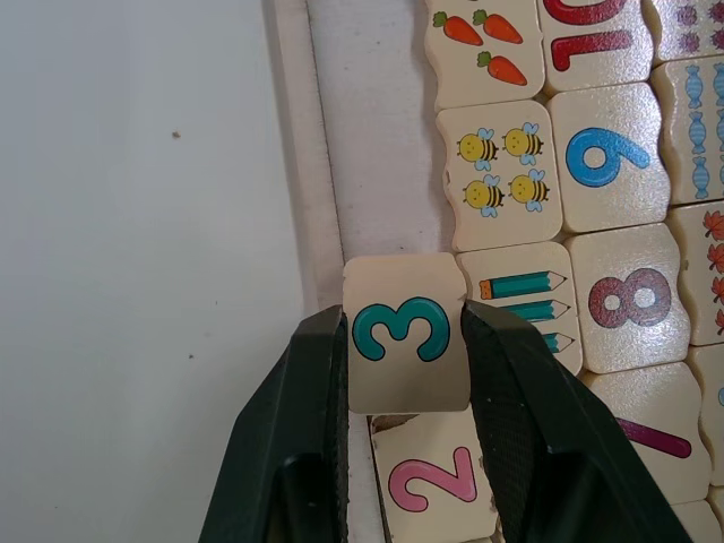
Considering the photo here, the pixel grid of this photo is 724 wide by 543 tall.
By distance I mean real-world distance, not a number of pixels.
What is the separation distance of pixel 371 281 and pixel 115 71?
8.4 centimetres

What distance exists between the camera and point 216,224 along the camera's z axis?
0.113 meters

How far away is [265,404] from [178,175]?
7.0cm

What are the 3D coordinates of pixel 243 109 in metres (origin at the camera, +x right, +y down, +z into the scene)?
(-0.030, -0.041, 0.112)

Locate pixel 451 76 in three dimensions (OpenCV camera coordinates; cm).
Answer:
(2.2, -4.8, 10.8)

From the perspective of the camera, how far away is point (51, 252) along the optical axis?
11.2 cm

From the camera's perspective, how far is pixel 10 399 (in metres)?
0.112

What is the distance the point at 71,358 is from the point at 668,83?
165mm

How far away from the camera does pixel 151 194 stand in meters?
0.112

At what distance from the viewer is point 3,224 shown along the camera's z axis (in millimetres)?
111

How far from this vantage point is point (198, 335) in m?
0.113

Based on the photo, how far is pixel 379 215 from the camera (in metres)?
0.111

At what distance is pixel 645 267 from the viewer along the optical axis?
0.359 feet

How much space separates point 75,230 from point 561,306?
0.123 meters

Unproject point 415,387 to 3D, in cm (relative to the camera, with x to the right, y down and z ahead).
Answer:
(1.1, 2.4, 9.3)

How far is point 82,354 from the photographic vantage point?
0.112 m

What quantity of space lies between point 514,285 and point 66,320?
0.370 feet

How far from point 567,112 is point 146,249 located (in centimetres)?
11.0
